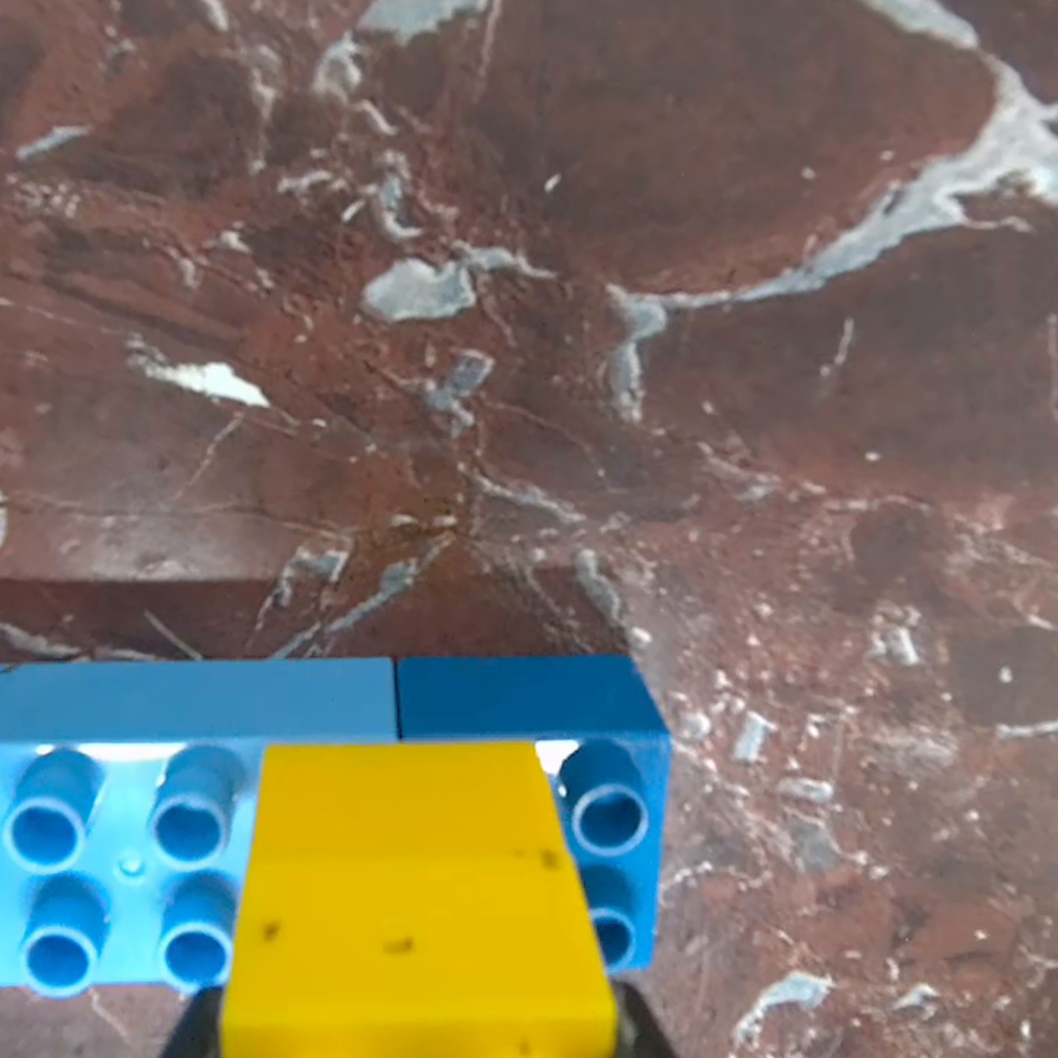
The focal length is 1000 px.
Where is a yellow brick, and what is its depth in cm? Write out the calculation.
Pixel: (415, 1001)
Edges: (224, 1052), (612, 1042)
Apparent span = sqrt((612 - 224)**2 + (1052 - 1042)**2) = 388 px
True span ~ 3.1 cm
Distance = focal length * true span / apparent span = 1000 * 3.1 / 388 = 8.0 cm
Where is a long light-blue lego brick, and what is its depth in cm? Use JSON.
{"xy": [50, 791], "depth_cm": 11.3}
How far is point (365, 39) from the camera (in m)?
0.112
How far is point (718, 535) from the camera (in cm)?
13.1
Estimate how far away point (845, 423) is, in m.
0.127
